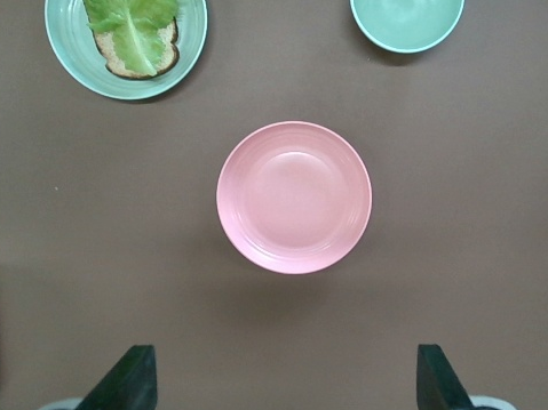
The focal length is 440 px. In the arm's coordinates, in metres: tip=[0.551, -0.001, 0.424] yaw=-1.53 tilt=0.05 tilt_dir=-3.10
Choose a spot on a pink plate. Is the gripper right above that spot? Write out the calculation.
Pink plate: at (293, 198)
Where the gripper would land: (308, 190)
Offset right in the image: about -0.020 m
Offset up in the image: about -0.010 m
Image right, in the arm's axes = (cos(yaw), sin(yaw)) = (cos(-1.53), sin(-1.53)) = (0.041, -0.999)
Image up, in the arm's axes = (-sin(yaw), cos(yaw)) = (0.999, 0.041)
Move = offset right * image right + offset up * image up = -0.020 * (0.041, -0.999) + (-0.010) * (0.999, 0.041) = (-0.011, 0.020) m
New position = tip + move = (0.551, -0.001) + (-0.011, 0.020) = (0.540, 0.019) m
Length of the move = sqrt((-0.011)^2 + 0.020^2) = 0.023 m
Lined up (within 0.02 m)? 0.023 >= 0.02, so no
